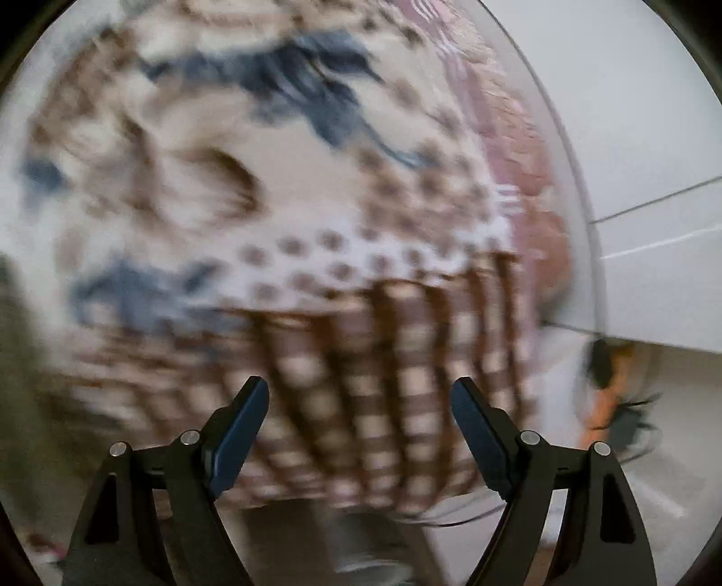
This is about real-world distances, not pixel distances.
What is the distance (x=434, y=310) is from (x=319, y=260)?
0.072 m

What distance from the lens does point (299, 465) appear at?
16.2 cm

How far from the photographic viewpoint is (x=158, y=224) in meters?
0.123

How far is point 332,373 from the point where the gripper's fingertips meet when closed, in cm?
3.0

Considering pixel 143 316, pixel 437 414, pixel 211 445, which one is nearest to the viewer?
pixel 211 445

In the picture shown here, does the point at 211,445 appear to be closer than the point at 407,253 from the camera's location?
Yes

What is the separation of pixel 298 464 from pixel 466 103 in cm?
29.8

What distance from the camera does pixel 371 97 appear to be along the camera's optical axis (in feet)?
0.483

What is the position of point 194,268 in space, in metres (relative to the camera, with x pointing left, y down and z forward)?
(0.090, -0.018, 0.131)

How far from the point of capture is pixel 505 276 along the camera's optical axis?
175 mm

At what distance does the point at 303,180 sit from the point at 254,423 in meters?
0.125

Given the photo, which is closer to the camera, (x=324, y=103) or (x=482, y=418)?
(x=482, y=418)

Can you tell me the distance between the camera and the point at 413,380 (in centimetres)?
16.4

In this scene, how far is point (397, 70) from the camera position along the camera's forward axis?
149 mm

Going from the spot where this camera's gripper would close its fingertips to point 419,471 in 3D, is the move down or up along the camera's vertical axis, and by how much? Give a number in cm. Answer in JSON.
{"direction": "down", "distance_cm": 8.9}

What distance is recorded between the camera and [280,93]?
13.3cm

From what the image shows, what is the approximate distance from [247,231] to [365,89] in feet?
0.397

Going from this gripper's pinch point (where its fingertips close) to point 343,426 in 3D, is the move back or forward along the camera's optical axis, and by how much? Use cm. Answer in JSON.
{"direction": "forward", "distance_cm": 3.3}

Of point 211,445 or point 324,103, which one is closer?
point 211,445

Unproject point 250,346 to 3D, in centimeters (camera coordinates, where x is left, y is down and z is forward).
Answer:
(6.0, 2.4, 14.1)

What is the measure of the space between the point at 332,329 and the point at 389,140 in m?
0.121

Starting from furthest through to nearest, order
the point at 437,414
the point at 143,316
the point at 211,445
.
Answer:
the point at 437,414, the point at 143,316, the point at 211,445

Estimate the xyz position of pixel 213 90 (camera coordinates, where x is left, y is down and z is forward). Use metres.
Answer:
(0.095, -0.135, 0.121)

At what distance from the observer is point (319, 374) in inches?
5.98

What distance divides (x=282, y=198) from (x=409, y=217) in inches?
2.91

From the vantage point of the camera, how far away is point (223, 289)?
0.135 meters

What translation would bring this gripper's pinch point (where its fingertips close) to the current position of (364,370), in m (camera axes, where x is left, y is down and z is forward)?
(-0.001, 0.003, 0.028)
